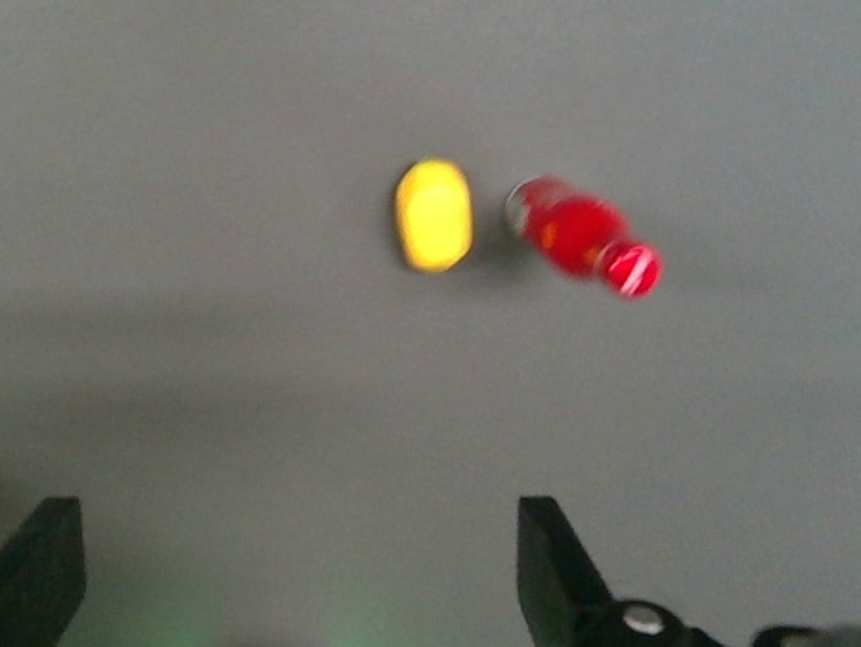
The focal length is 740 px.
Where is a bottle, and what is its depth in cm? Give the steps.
Location: (573, 226)
Opposite edges: (566, 273), (602, 201)
Span in the image = √((602 - 566)² + (273 - 201)²) = 80 px
True span ≈ 5.0 cm
Distance from the camera = focal length × true span / span in the image = 740 × 5.0 / 80 = 46.2 cm
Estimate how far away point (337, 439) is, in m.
0.597
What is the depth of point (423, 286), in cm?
56.8
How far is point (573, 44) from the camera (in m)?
0.528
